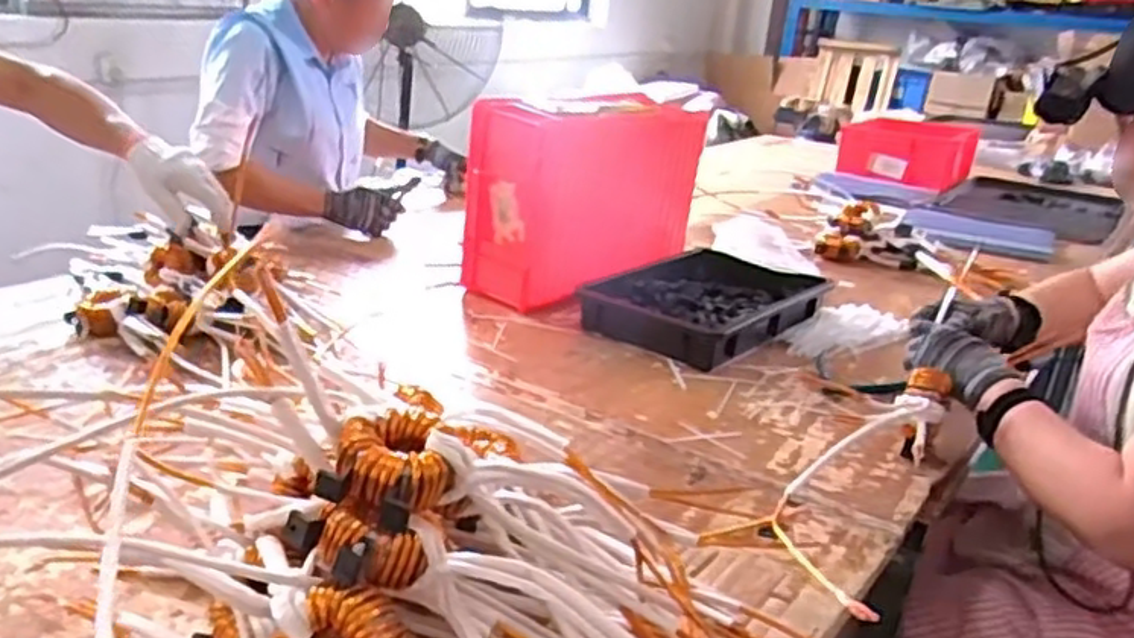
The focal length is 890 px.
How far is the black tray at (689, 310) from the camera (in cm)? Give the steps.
Endpoints: (581, 326), (830, 282)
True span ≈ 38.9 cm
Span in the image = √((830 - 581)² + (326 - 282)²) = 253 px
Depth = focal length · true span / span in the image = 890 · 38.9 / 253 = 136.8 cm
